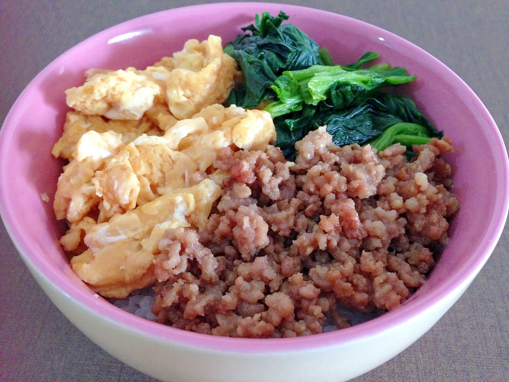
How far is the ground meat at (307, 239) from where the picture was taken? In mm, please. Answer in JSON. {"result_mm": 144}
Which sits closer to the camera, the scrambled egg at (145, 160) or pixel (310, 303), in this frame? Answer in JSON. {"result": "pixel (310, 303)"}
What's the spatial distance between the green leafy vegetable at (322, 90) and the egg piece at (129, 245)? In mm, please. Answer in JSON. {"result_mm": 80}
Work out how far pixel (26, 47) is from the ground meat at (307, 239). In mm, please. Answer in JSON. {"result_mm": 164}
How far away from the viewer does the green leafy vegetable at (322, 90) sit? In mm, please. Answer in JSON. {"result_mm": 175}
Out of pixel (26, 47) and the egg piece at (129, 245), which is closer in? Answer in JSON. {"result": "egg piece at (129, 245)"}
